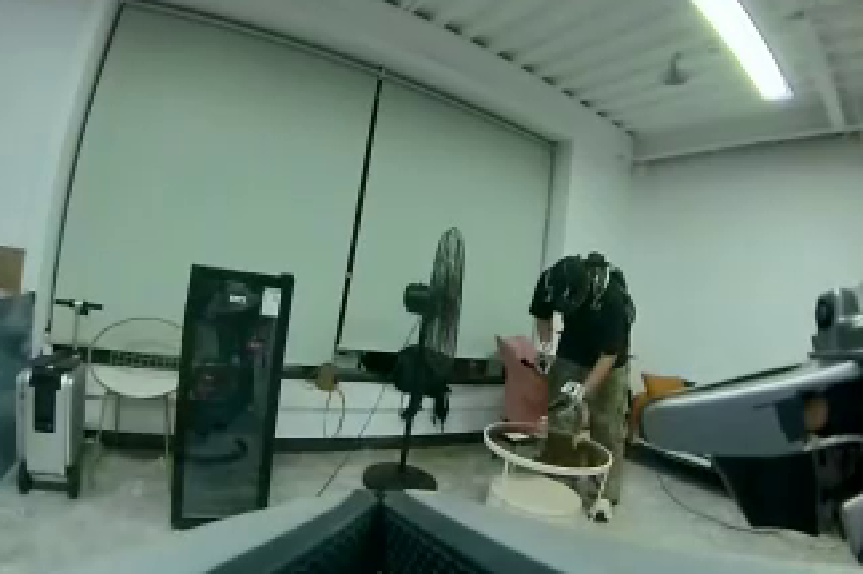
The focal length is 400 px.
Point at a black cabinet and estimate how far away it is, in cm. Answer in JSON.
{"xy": [231, 399], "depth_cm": 146.5}
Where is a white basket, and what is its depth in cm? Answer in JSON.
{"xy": [551, 471], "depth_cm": 148.4}
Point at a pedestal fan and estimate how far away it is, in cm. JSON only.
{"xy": [442, 340], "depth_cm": 215.9}
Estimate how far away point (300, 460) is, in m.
2.263
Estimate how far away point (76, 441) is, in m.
1.474
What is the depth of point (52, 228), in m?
1.824
